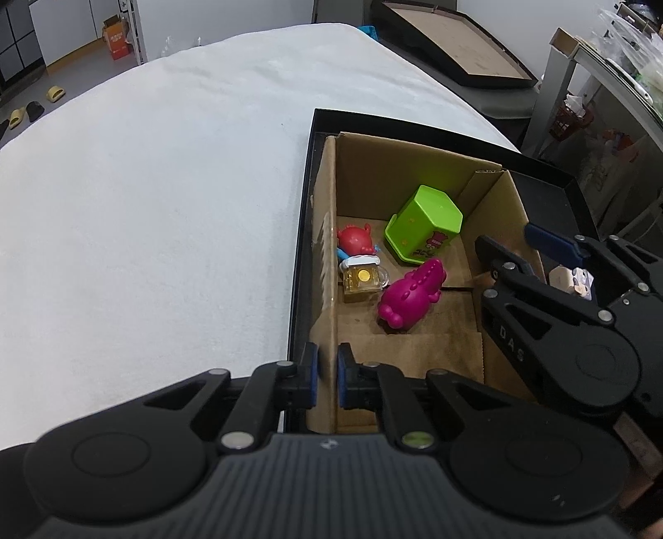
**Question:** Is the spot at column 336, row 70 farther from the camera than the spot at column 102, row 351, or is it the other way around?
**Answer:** The spot at column 336, row 70.

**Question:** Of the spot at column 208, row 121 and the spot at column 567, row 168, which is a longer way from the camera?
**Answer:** The more distant is the spot at column 567, row 168.

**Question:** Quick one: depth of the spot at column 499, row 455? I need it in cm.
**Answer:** Maybe 5.0 centimetres.

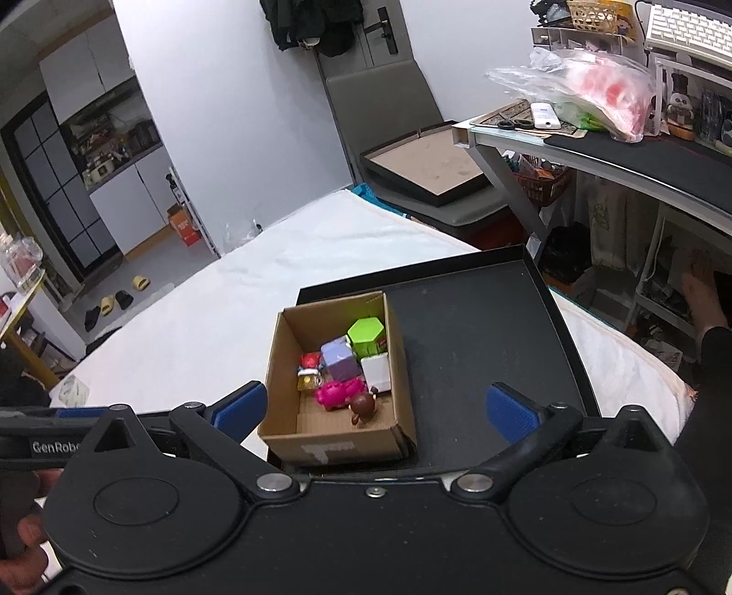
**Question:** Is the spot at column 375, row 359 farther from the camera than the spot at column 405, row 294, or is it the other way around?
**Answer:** The spot at column 405, row 294.

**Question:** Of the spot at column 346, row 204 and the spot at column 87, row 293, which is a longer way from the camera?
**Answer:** The more distant is the spot at column 87, row 293.

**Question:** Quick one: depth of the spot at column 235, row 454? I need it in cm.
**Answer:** Maybe 6.4 centimetres.

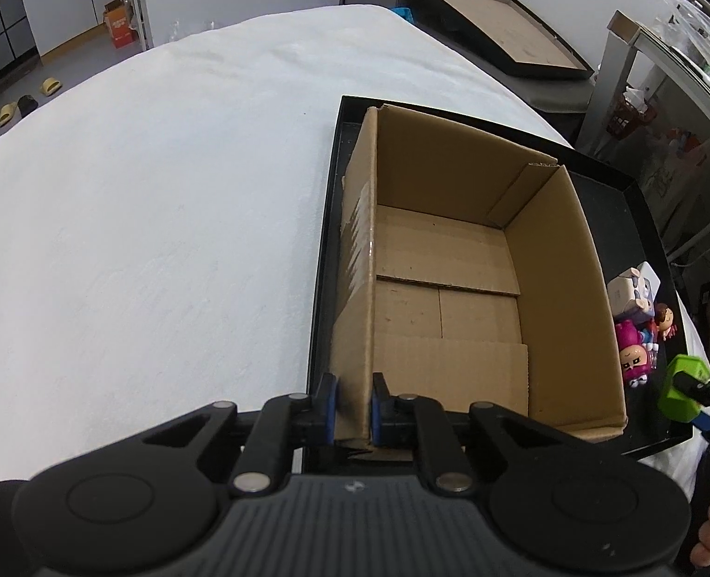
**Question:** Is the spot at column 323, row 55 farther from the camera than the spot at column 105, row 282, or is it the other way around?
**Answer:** The spot at column 323, row 55.

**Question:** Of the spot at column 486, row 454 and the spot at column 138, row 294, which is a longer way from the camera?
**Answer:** The more distant is the spot at column 138, row 294.

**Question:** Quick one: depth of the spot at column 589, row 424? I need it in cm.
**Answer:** Maybe 16.3 centimetres.

